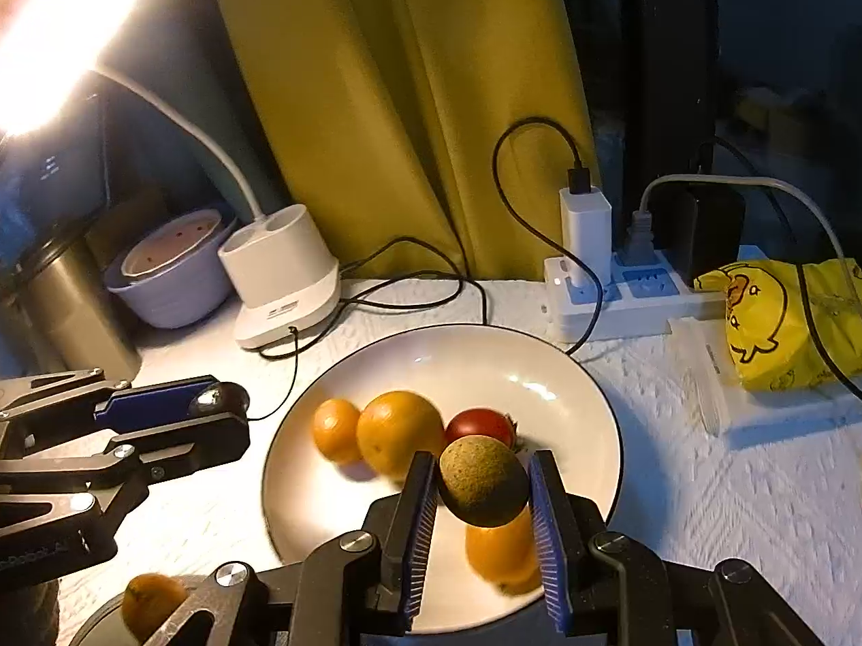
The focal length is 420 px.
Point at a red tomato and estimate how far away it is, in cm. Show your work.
Location: (473, 422)
Edges: (448, 424), (515, 429)
Size in pixels = √((515 - 448)² + (429 - 424)²) = 67 px
Real size ≈ 3.2 cm
Depth = focal length · real size / size in pixels = 420 · 3.2 / 67 = 20.1 cm
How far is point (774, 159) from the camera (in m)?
0.323
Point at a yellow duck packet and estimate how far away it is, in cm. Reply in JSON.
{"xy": [772, 351], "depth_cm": 18.1}
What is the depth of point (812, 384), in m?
0.179
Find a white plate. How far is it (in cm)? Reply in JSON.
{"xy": [461, 366], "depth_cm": 24.9}
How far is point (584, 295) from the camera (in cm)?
26.9
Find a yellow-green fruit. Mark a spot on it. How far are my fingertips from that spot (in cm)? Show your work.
Where the fingertips would meet: at (486, 468), depth ≈ 12.9 cm
Yellow-green fruit: at (485, 483), depth ≈ 10.9 cm
Ahead = object depth - fingertip depth = 10.9 - 12.9 = -2.0 cm
Right of the fingertips ≈ 0.0 cm
Down from the fingertips ≈ -0.1 cm
Total distance = √(ahead² + right² + down²) = √((-2.0)² + 0.0² + (-0.1)²) = 2.0 cm
